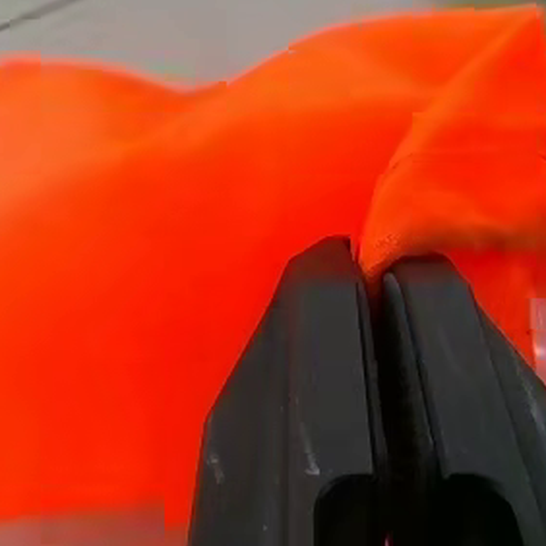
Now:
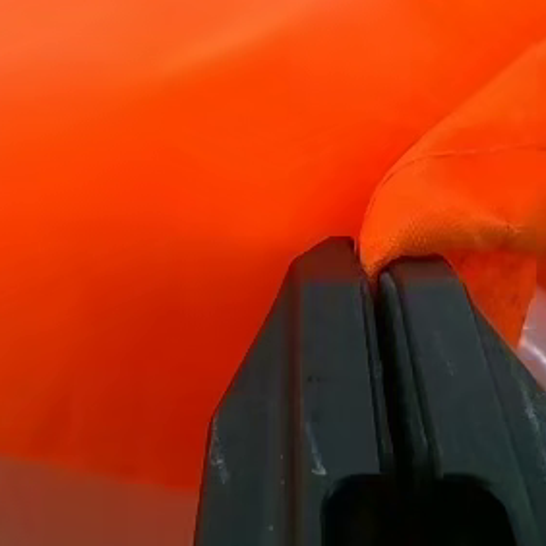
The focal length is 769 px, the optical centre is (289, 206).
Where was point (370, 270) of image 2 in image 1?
on the gripper
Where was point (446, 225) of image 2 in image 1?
moved
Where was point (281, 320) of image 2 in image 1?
on the gripper
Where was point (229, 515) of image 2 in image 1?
on the gripper
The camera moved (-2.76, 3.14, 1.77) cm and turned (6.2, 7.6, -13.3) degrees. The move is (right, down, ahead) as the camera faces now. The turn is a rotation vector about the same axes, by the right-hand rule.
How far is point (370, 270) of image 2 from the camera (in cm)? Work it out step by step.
In image 1: it moves with the camera, so can't triangulate
Depth ≈ 8.6 cm
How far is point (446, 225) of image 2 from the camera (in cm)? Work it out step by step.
In image 1: it moved, so can't triangulate
Depth ≈ 9.0 cm
